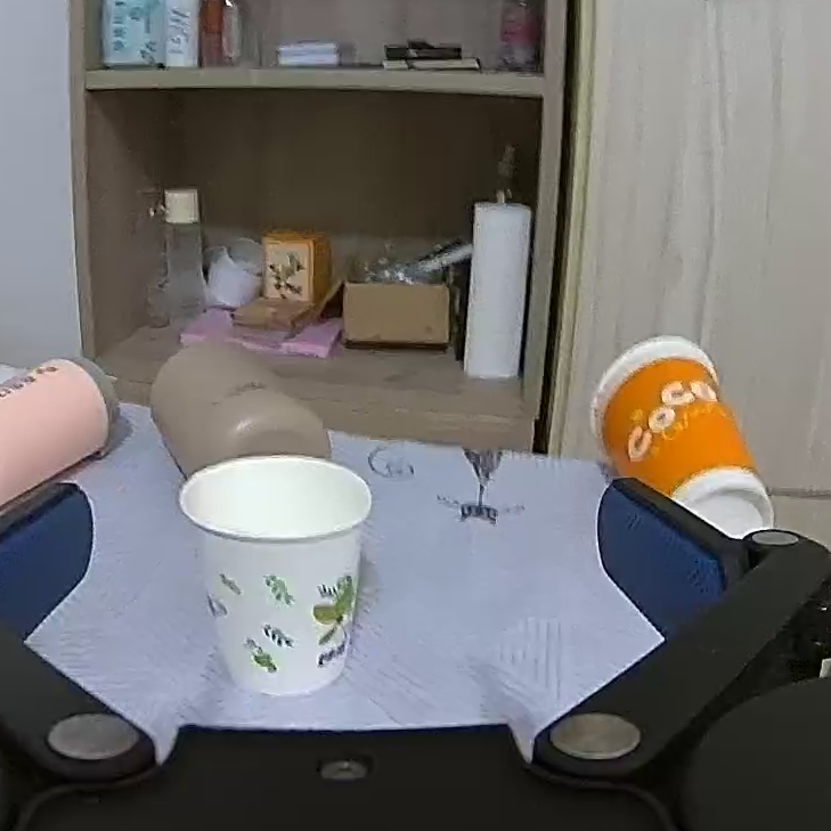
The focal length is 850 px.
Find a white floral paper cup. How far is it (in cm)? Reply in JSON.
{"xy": [285, 542], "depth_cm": 28.4}
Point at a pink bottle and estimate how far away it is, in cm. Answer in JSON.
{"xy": [0, 443], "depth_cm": 41.7}
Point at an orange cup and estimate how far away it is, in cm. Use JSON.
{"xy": [666, 428], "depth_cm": 42.3}
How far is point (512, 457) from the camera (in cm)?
51.7
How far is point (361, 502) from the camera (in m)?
0.31
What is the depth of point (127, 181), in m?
0.93
